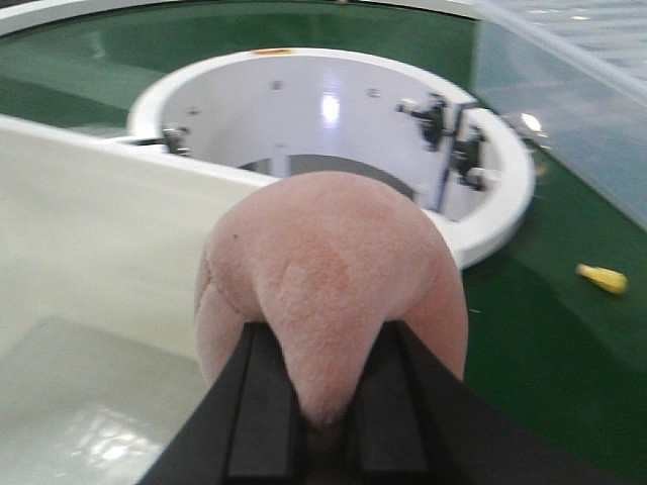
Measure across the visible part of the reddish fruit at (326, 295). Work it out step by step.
Actual size ≈ 6.7 cm
Edges: (196, 342), (450, 252)
Size in pixels = √((450 - 196)² + (342 - 252)²) = 269 px
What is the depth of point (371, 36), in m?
1.245
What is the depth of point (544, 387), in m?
0.481
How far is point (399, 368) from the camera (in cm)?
9.4
